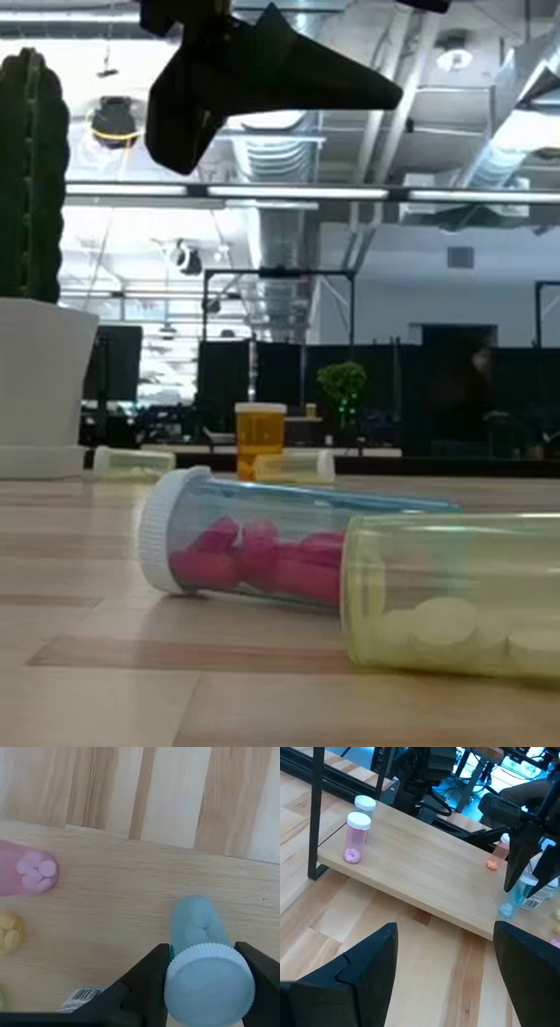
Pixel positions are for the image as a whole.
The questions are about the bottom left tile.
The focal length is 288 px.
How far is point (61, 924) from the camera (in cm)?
15.1
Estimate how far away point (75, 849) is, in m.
0.148
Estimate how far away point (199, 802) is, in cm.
18.9
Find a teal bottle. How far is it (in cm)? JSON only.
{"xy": [204, 968], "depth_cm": 8.0}
